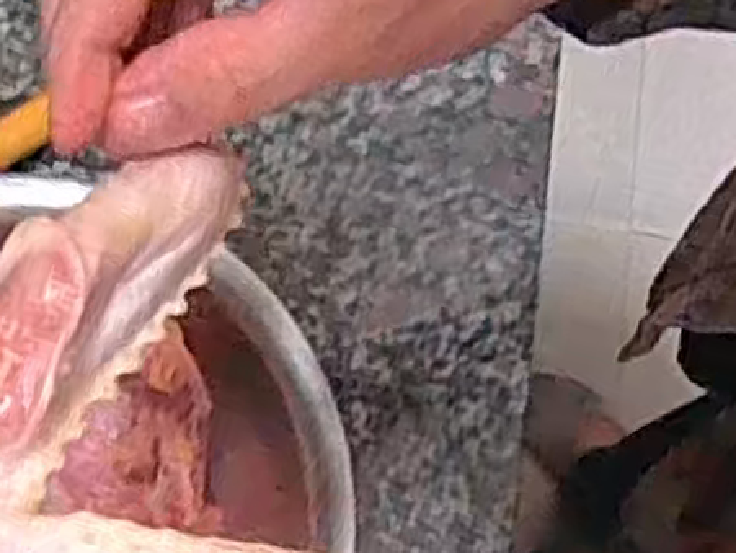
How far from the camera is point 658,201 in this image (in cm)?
137.3

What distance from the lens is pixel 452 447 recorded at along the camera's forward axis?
1.846 feet

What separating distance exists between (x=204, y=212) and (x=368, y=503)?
0.326 m

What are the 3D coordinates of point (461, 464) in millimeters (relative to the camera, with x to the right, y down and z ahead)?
(42, 86, 562)

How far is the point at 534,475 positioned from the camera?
1.320 metres

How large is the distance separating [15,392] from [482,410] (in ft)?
1.189

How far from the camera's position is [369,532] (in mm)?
555

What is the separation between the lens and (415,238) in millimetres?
593

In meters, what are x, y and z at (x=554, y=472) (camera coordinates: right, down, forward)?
(0.195, 0.206, 1.301)

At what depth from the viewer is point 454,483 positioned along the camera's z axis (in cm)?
56.1

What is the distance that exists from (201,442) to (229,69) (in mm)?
306

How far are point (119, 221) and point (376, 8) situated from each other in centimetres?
6.6

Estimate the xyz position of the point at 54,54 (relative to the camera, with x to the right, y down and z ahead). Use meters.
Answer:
(-0.061, -0.043, 0.233)

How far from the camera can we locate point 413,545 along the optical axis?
0.556 metres

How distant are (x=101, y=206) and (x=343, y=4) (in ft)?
0.204

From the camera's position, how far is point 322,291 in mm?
581

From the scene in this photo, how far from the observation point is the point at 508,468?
22.16 inches

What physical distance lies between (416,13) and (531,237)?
1.196ft
